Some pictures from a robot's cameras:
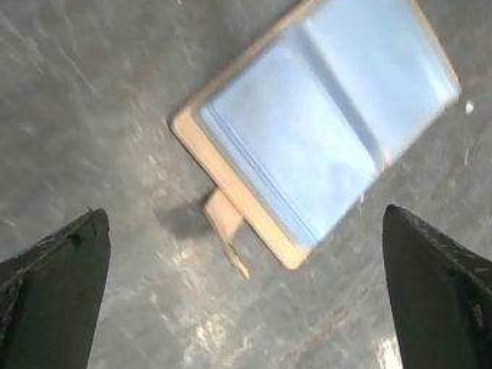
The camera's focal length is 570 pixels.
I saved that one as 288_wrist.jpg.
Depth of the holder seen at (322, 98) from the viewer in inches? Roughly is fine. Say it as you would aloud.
Eleven inches
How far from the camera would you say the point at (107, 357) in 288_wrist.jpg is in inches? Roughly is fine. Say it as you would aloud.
Ten inches
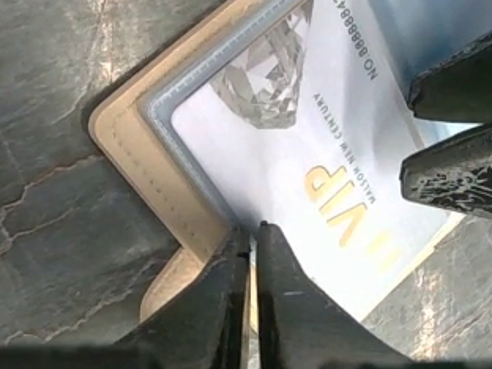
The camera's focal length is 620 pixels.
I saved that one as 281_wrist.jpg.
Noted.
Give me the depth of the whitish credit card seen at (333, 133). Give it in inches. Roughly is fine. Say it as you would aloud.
Six inches
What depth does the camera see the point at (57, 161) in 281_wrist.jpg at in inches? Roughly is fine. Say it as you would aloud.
Five inches
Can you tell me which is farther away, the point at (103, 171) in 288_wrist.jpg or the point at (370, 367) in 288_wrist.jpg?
The point at (370, 367) in 288_wrist.jpg
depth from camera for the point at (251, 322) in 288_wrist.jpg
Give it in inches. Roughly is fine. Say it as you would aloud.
Twelve inches
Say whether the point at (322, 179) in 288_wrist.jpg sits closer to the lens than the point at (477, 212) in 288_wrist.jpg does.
Yes
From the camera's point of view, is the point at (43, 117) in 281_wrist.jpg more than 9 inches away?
No
